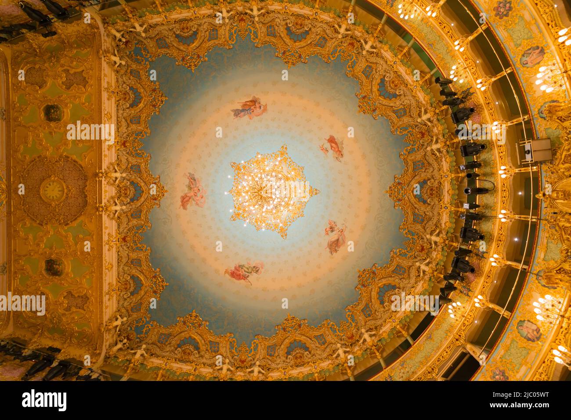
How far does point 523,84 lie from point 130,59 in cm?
1402

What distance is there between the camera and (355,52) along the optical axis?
1109cm

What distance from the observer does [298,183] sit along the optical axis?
12.7 metres

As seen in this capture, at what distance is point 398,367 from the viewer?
1092cm

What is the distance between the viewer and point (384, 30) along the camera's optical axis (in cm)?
1052

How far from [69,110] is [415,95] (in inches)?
524

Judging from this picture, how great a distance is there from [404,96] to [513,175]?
15.9ft

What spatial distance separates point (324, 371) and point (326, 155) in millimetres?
9376

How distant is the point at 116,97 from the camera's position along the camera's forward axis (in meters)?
10.9

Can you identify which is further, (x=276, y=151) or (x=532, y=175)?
(x=276, y=151)

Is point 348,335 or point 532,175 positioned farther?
point 348,335

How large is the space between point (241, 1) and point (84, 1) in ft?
17.5

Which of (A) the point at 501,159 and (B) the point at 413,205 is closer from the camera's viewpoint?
(A) the point at 501,159

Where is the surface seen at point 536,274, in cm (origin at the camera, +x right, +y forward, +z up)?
(815, 892, -208)

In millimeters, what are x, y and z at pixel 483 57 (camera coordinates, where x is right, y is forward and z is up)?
(6669, 9273, 5137)

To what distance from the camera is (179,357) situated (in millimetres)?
11828

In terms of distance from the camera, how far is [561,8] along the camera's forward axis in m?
7.61

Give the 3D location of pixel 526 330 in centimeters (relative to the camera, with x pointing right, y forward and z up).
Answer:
(794, 907, -397)

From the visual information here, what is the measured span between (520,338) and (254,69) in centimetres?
1391

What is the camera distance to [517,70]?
8.65 meters
